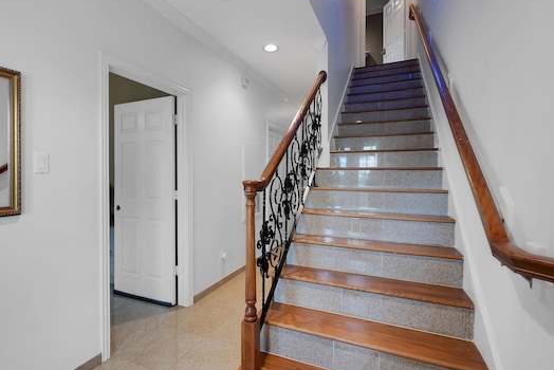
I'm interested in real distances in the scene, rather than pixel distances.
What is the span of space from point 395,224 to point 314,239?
575 millimetres

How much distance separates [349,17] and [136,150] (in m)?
3.62

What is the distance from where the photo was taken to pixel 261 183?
159cm

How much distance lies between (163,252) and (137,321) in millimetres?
603

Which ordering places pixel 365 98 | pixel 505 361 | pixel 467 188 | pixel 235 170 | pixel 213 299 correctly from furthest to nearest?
1. pixel 365 98
2. pixel 235 170
3. pixel 213 299
4. pixel 467 188
5. pixel 505 361

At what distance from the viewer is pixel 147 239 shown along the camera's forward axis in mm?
2795

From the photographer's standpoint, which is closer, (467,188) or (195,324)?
(467,188)

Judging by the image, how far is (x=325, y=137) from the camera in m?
3.16

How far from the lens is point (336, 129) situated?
354 centimetres

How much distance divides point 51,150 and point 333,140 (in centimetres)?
265

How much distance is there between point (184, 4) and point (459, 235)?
2602 millimetres

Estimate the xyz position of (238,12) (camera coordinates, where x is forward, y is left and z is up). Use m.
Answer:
(2.39, 0.33, 1.46)

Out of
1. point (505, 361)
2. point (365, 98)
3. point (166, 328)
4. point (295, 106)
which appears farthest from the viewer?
point (295, 106)

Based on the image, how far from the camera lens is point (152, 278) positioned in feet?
9.14

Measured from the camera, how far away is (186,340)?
7.18 feet

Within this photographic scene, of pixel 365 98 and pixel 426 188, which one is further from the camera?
pixel 365 98

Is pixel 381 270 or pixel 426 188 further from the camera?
pixel 426 188

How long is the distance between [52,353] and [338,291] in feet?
5.50

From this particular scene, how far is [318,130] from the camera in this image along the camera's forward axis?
10.3 ft

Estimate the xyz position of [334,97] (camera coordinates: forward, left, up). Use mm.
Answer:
(3549, -694, 1067)

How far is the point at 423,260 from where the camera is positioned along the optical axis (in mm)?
1835

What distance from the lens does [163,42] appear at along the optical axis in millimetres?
2306

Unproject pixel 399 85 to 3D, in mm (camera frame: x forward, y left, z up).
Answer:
(4004, -1650, 1364)
